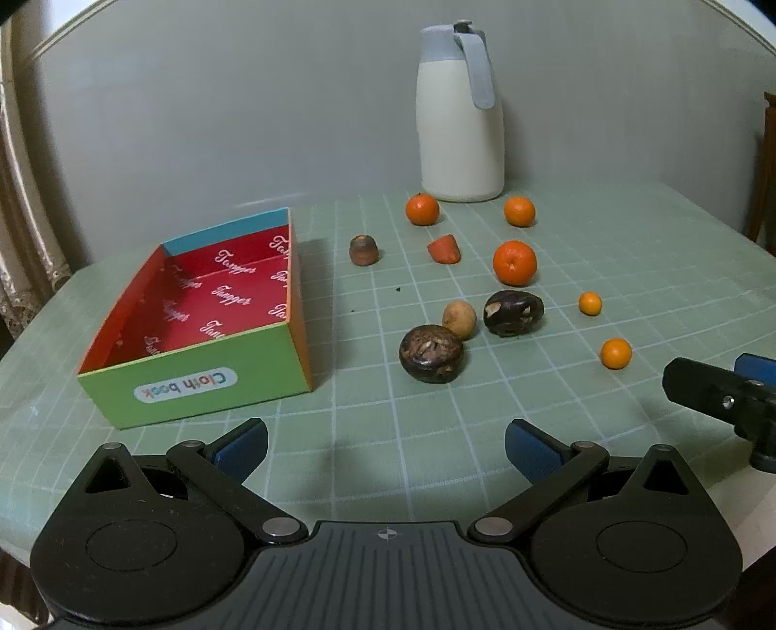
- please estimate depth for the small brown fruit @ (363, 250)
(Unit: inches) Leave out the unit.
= 14.2
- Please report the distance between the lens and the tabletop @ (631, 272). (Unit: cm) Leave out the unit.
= 31.2
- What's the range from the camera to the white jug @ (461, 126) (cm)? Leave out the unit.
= 41.7
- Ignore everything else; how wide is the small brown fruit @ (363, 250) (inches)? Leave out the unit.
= 1.2
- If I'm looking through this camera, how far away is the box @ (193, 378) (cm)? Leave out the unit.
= 20.5
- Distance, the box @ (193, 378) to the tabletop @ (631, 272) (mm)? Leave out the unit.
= 402
